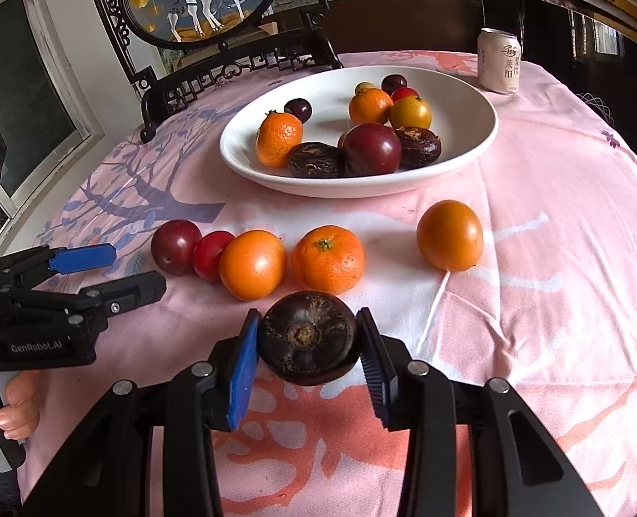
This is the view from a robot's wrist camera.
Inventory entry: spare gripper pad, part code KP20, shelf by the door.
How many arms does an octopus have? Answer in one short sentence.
An octopus has eight arms.
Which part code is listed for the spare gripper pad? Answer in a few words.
Part code KP20
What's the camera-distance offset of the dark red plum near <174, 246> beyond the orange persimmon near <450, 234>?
4cm
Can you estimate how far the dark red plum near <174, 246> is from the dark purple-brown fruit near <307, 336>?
11cm
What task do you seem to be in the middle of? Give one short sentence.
I seem to be picking up or moving pieces of fruit on a table.
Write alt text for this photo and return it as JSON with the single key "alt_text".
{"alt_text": "A gripper with black jaws holds a dark round fruit above a pink patterned tablecloth, with more fruit and a white dish behind it."}
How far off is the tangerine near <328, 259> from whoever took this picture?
13cm
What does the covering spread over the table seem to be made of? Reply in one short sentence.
It seems to be made of fabric.
